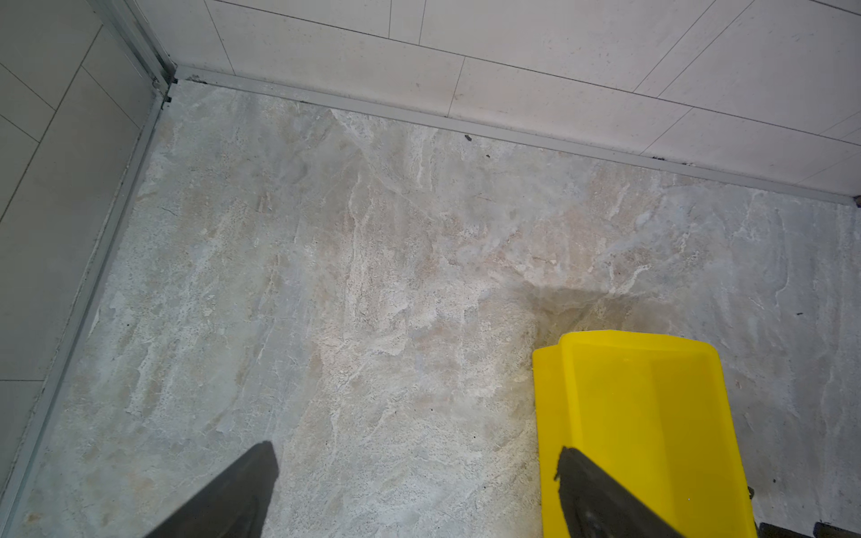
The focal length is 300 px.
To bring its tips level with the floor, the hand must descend 23.6 centimetres.
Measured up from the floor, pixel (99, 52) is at 3.1 centimetres.
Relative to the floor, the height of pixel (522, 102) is 3.2 centimetres.
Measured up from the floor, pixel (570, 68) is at 8.4 centimetres.
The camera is 33.9 centimetres above the floor.
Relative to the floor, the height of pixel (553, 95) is 4.9 centimetres.
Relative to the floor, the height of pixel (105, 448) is 0.0 centimetres.
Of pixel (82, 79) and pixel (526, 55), pixel (82, 79) is lower.
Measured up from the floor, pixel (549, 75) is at 7.2 centimetres.
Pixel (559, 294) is 0.0 centimetres above the floor.
